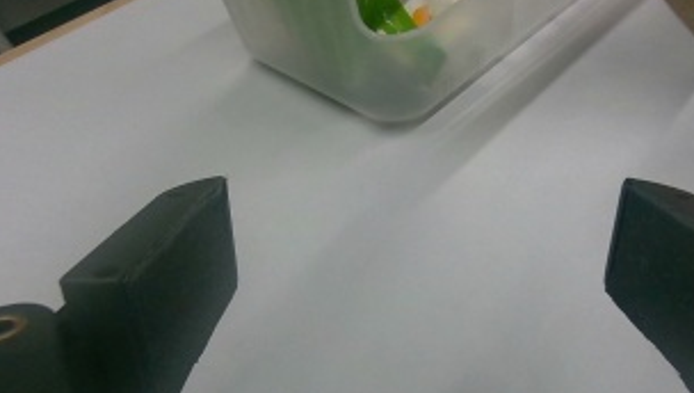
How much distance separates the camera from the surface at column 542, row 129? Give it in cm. 21.9
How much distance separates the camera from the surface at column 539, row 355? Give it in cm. 14.8
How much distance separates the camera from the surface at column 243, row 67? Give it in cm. 29.8
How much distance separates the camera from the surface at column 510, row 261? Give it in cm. 17.4
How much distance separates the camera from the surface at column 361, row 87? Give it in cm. 22.0
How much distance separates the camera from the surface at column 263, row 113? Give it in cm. 26.2
